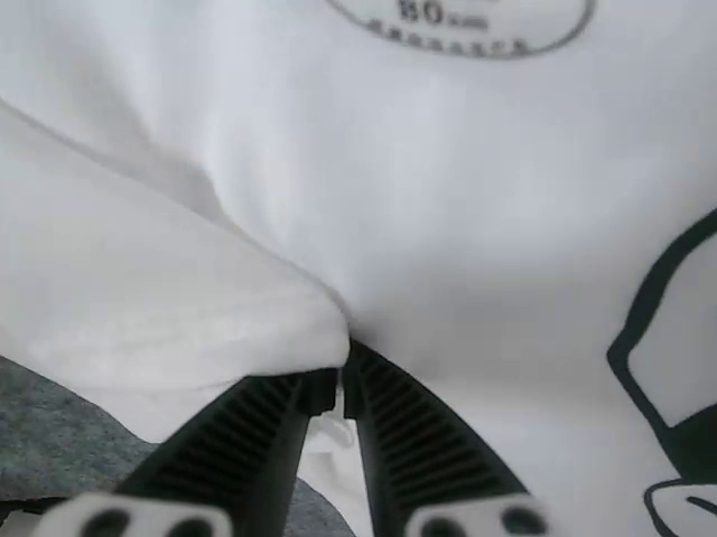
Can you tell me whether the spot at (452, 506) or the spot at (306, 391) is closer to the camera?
The spot at (452, 506).

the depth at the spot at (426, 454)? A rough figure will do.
Roughly 92 millimeters.

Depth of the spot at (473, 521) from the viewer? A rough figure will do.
Roughly 76 millimeters.

